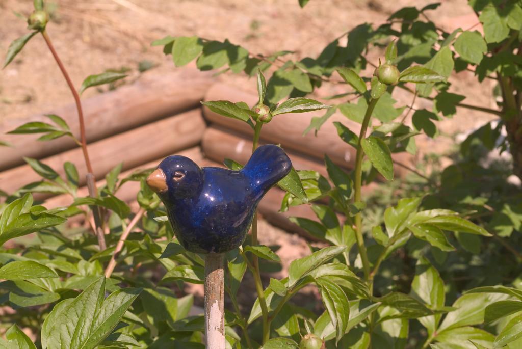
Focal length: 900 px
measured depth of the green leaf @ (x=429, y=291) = 100 centimetres
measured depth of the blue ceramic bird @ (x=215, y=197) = 75 centimetres
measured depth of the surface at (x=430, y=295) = 99 centimetres
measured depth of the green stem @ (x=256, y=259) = 87 centimetres
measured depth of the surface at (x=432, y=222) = 95 centimetres
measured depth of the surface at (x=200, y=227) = 75 centimetres
